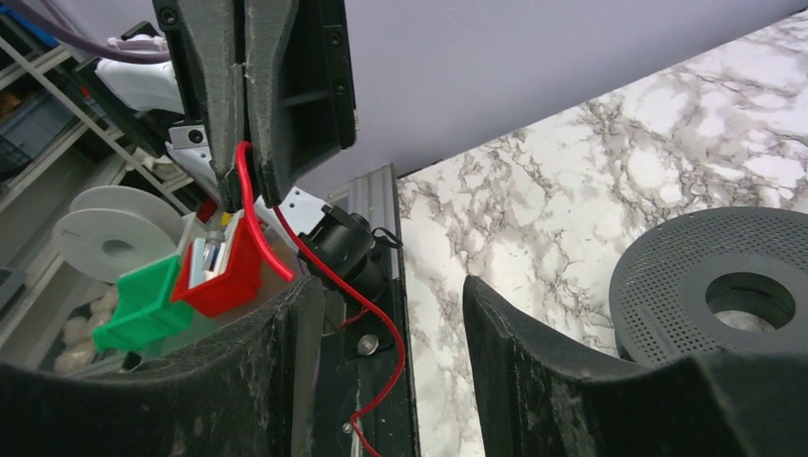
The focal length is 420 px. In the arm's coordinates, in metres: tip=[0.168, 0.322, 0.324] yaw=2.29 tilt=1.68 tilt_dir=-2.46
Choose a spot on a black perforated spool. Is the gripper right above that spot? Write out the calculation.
Black perforated spool: pixel (738, 247)
Going straight down, the gripper lands: below the image
Offset right in the image ≈ 0.214 m
Offset up in the image ≈ 0.150 m
Image right, in the arm's axes = (cos(yaw), sin(yaw)) = (cos(2.29), sin(2.29)) = (-0.659, 0.752)
Image up, in the arm's axes = (-sin(yaw), cos(yaw)) = (-0.752, -0.659)
Move = offset right * image right + offset up * image up = 0.214 * (-0.659, 0.752) + 0.150 * (-0.752, -0.659) = (-0.254, 0.062) m
Goal = tip + move = (0.168, 0.322) + (-0.254, 0.062) = (-0.086, 0.384) m
Distance to move = sqrt((-0.254)^2 + 0.062^2) = 0.261 m
Lined up (within 0.02 m)? 0.261 >= 0.02, so no
